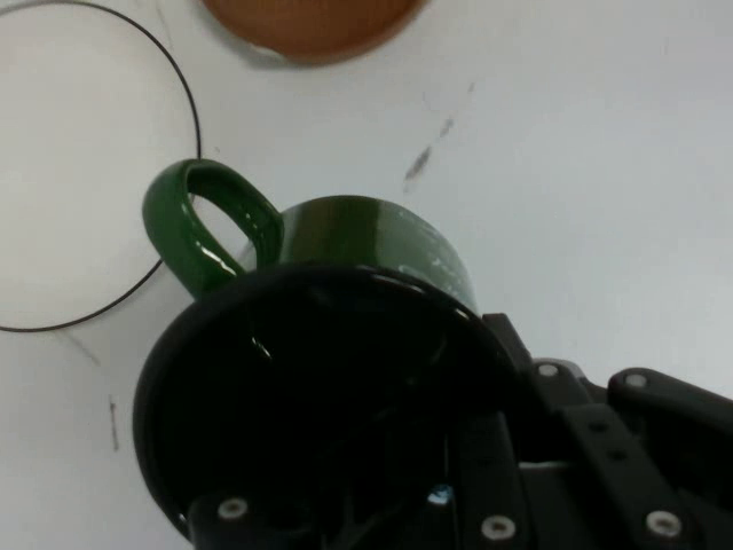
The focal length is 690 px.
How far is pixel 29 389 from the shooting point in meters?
0.386

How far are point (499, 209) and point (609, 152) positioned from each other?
0.062 metres

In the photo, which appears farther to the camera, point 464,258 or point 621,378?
point 464,258

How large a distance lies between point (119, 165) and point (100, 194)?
1.9 centimetres

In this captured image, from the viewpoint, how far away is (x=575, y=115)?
363mm

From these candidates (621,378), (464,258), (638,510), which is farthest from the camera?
(464,258)

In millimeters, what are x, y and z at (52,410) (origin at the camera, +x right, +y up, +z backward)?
(-173, -75, -383)

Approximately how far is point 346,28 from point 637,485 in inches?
12.37

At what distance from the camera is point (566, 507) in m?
0.106

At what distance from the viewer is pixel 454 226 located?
365 mm

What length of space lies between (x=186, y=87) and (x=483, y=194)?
0.574ft

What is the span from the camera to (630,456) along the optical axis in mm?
109

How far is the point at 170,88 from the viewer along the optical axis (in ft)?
1.276

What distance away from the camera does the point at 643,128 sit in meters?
0.358

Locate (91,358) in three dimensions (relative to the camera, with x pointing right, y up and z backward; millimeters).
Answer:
(-152, -46, -383)

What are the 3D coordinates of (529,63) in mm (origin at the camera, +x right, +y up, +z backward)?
(86, 111, -369)

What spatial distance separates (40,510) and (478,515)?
0.352m

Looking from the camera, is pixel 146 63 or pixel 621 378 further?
pixel 146 63

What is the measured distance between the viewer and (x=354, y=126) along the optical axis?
37.8cm

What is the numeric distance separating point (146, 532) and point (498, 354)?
289 mm

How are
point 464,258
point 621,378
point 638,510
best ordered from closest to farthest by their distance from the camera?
1. point 638,510
2. point 621,378
3. point 464,258

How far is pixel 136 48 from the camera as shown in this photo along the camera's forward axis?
0.392 metres

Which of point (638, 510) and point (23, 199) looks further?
point (23, 199)
